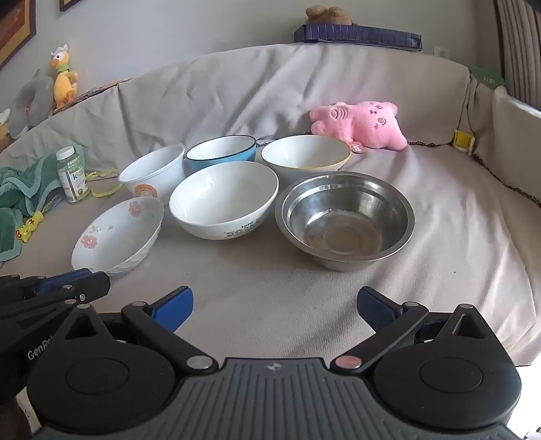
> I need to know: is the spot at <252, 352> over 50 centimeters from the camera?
no
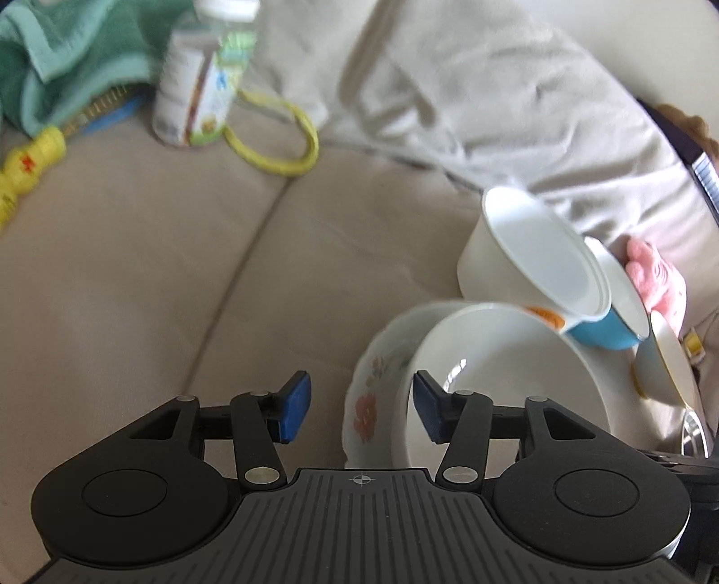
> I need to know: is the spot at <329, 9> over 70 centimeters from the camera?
no
